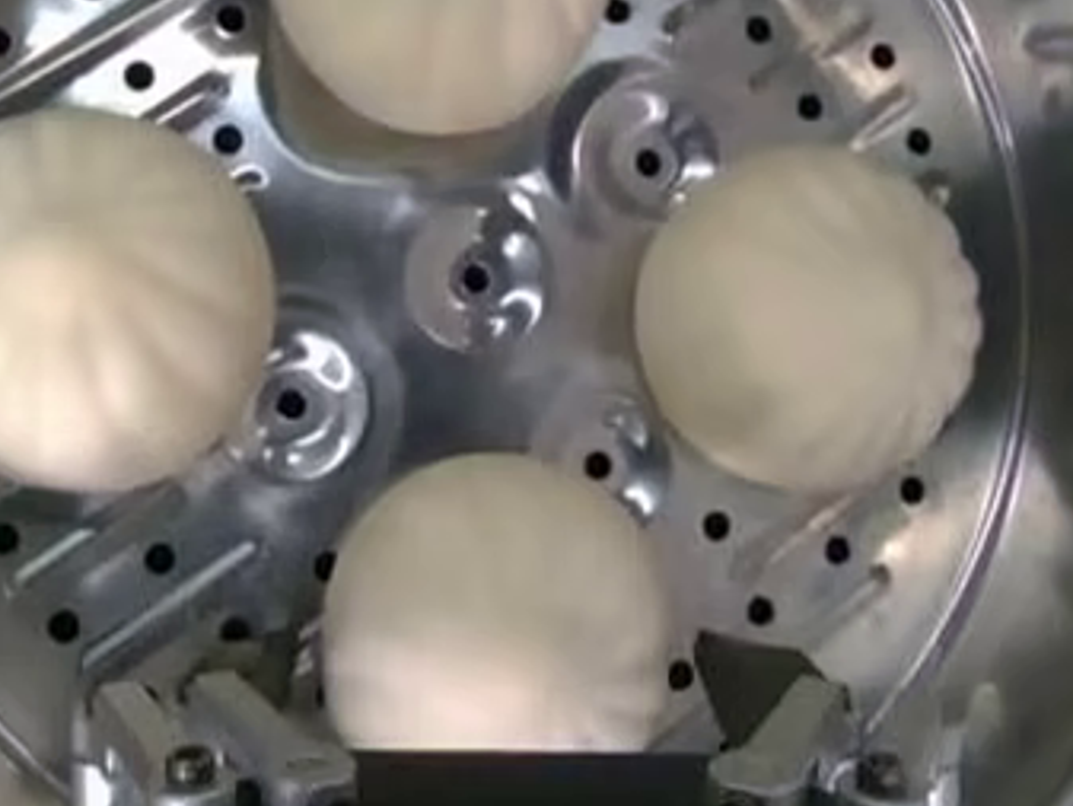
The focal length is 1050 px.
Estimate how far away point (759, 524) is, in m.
0.248
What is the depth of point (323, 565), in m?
0.238
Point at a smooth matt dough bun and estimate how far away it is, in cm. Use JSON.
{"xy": [81, 288], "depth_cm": 19.0}
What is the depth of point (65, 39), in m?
0.232
